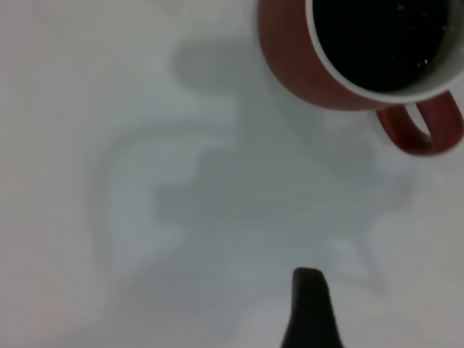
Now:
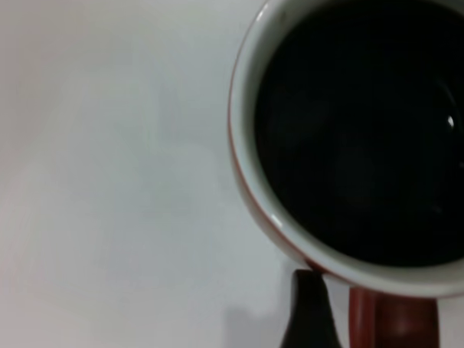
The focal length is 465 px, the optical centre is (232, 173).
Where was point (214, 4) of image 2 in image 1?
out of view
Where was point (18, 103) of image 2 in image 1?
out of view
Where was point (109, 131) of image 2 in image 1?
out of view
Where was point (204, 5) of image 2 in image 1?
out of view
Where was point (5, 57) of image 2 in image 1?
out of view
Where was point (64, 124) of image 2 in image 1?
out of view
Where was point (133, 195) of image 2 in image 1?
out of view
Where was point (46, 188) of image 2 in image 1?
out of view
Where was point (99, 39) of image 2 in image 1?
out of view
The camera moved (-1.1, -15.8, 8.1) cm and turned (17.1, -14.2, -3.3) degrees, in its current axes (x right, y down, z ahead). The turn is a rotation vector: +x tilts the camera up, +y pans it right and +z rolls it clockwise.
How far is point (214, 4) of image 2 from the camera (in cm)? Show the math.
Same point in image 1: out of view, so can't triangulate
Depth: about 21.2 cm
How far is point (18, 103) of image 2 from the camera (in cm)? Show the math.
Same point in image 1: out of view, so can't triangulate
Depth: about 21.8 cm
